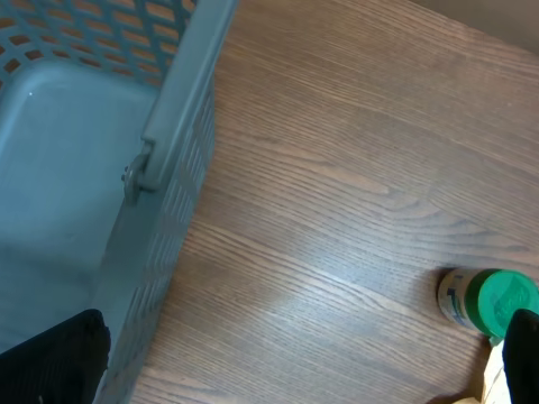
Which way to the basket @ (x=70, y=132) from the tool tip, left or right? left
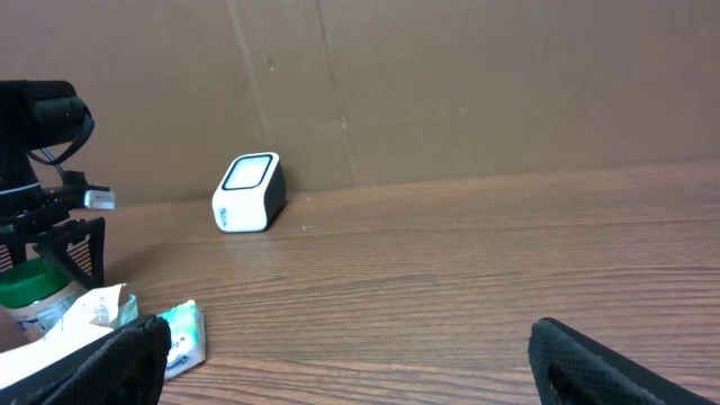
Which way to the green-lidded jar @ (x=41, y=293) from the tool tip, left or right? left
